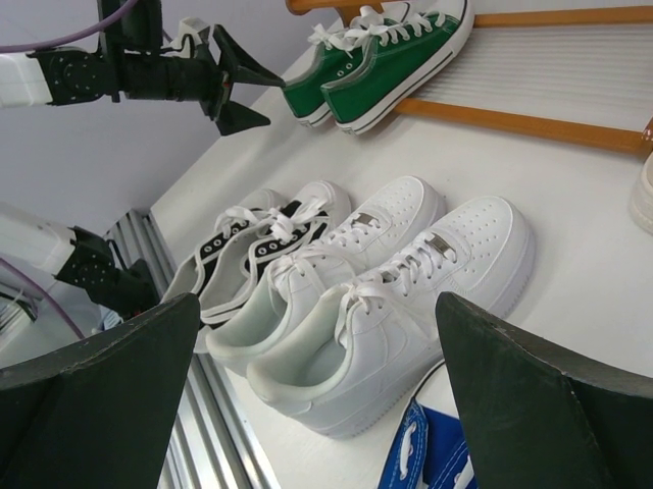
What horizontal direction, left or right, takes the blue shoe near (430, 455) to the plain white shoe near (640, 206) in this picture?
Right.
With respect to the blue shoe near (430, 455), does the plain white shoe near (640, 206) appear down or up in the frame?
Up.
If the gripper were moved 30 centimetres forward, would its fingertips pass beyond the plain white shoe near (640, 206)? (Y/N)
Y.
